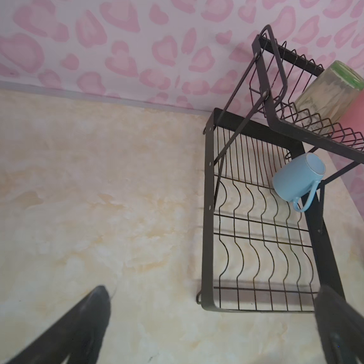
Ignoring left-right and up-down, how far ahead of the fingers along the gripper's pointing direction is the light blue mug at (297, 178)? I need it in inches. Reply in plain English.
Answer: Looking down the gripper's axis, the fingertips are behind the light blue mug at (297, 178) by 14.5 inches.
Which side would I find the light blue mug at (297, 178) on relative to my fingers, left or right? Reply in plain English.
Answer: Relative to the end effector, the light blue mug at (297, 178) falls on the right.
